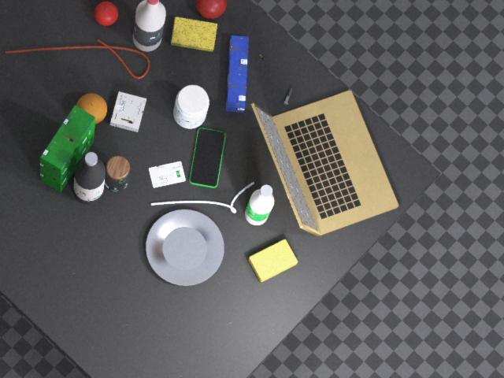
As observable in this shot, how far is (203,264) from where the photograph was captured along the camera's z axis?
4896 mm

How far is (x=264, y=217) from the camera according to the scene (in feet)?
16.001

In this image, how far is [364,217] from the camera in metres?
4.966

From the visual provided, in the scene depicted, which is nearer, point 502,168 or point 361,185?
point 361,185

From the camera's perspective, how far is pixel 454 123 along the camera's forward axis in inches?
233.41

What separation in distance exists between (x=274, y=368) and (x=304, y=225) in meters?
1.007

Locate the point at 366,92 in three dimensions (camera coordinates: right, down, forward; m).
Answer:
(0.352, -0.297, 5.925)

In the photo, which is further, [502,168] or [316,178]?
[502,168]

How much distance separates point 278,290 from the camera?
4.904 m

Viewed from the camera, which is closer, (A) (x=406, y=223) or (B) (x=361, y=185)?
(B) (x=361, y=185)

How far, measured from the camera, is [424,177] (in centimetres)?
502.4

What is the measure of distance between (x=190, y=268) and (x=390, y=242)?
1.080m

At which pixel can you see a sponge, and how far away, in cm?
[194,34], 503.2 cm

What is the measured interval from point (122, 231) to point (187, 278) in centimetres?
20.7

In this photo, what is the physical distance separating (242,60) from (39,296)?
80.9cm

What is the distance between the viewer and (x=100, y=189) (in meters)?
4.810

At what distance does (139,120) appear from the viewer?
4.954 meters

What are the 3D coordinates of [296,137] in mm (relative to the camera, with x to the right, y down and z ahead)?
(116, -134, 5004)
